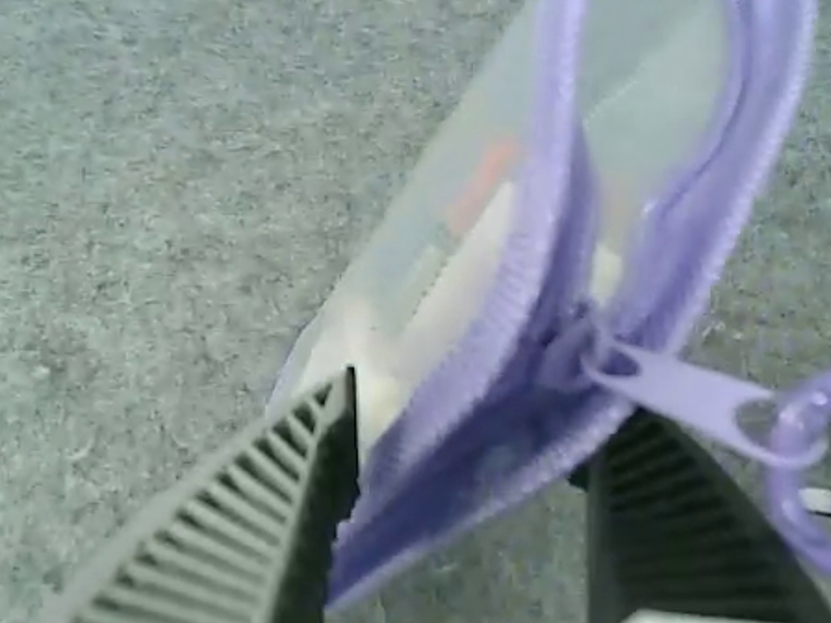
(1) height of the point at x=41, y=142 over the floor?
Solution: 0.0 cm
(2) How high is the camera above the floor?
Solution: 30.0 cm
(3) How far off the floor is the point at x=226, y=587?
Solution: 20.9 cm
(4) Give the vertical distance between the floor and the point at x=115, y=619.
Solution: 21.1 cm
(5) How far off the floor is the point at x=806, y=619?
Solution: 22.0 cm
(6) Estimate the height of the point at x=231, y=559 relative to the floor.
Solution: 20.6 cm
